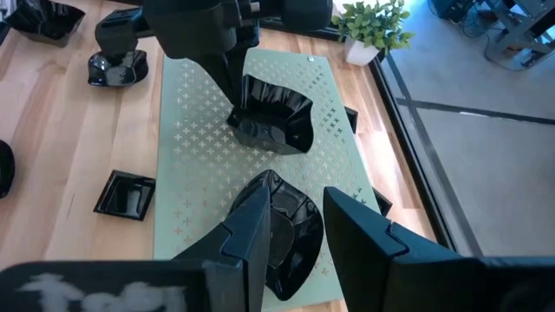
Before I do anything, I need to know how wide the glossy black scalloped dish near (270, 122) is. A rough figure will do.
Around 8 centimetres.

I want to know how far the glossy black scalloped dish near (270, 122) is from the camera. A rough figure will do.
Around 31 centimetres.

